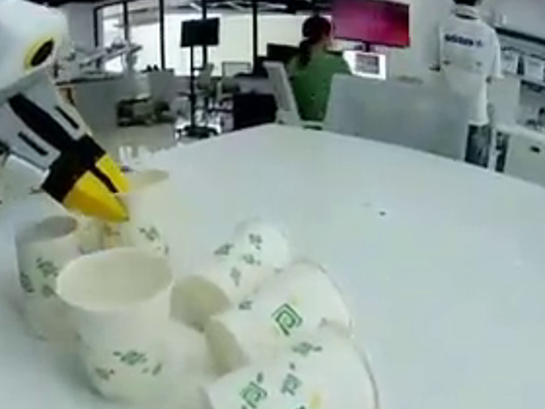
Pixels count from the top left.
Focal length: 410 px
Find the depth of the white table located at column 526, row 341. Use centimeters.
33.4 centimeters.
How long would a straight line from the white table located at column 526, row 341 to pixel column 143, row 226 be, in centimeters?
37.4 centimeters.
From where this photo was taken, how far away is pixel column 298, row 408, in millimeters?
186 millimeters.
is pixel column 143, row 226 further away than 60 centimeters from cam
No.
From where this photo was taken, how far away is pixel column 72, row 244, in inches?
11.1 inches.
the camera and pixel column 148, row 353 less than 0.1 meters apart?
No.
